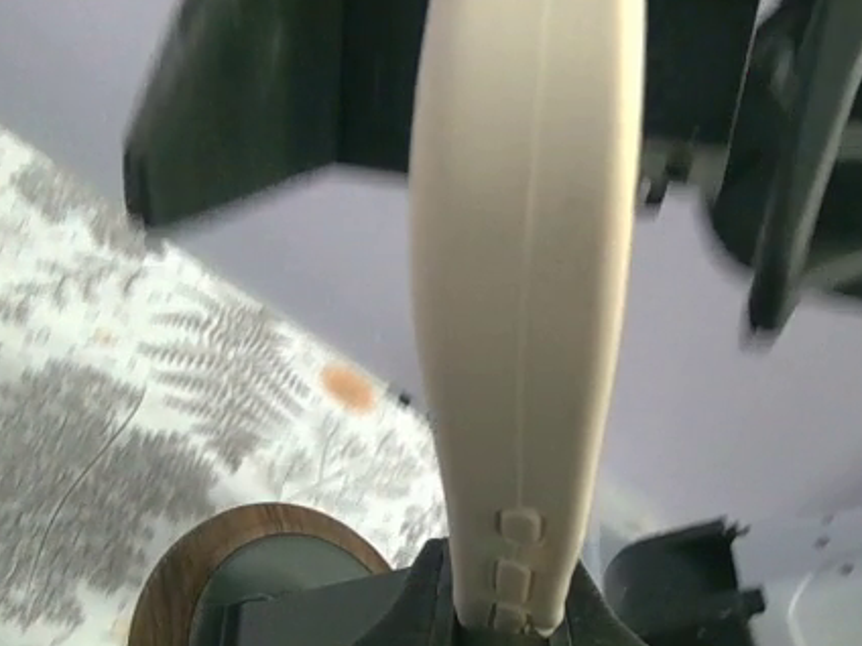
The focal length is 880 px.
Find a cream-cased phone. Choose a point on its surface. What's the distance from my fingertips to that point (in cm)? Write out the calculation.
Where the fingertips would meet: pixel (509, 560), depth ~ 14.9 cm
Cream-cased phone: pixel (527, 124), depth ~ 5.6 cm
Ahead = object depth - fingertip depth = 5.6 - 14.9 = -9.3 cm
Right of the fingertips ~ 0.2 cm
Down from the fingertips ~ -4.0 cm
Straight-line distance = sqrt(ahead**2 + right**2 + down**2) = sqrt((-9.3)**2 + 0.2**2 + (-4.0)**2) = 10.1 cm
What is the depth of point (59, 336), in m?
0.430
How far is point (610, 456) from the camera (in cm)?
71.9
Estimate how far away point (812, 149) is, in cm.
12.1
